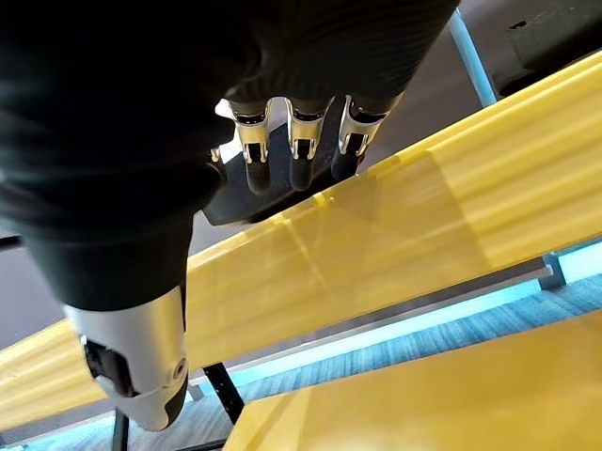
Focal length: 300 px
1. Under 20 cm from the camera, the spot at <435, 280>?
yes
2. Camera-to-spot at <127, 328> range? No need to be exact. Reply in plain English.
Depth: 7 cm.
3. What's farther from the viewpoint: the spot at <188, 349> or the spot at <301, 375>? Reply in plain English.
Looks like the spot at <301, 375>.
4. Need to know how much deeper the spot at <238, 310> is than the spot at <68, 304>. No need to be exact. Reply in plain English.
Roughly 8 cm.
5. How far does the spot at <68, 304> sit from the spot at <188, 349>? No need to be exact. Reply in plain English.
Roughly 10 cm.
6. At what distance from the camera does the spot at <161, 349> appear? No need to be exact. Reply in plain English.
Maybe 7 cm.
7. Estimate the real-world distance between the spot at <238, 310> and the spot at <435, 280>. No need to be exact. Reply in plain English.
Approximately 8 cm.
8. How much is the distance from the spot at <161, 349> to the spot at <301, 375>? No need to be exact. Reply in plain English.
I get 93 cm.
